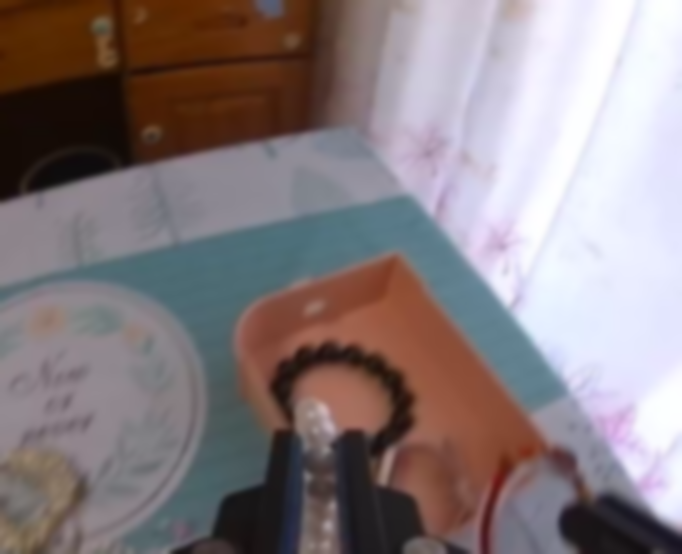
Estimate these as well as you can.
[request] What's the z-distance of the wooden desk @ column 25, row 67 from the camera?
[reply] The camera is 76.2 cm from the wooden desk @ column 25, row 67.
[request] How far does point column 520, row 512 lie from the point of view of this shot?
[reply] 30.6 cm from the camera.
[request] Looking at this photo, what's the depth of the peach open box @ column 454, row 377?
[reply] The depth is 35.5 cm.
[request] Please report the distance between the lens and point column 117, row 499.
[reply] It's about 28.3 cm away.
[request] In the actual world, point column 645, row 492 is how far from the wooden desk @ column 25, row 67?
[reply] Straight line: 103.6 cm.
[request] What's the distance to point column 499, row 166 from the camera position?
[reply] Somewhere near 58.2 cm.
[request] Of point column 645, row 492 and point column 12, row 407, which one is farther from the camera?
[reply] Point column 645, row 492 is more distant.
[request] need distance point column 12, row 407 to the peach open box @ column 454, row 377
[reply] Approximately 29.8 cm.
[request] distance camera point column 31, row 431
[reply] It's 30.0 cm away.
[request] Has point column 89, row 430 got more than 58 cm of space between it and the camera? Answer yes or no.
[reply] No
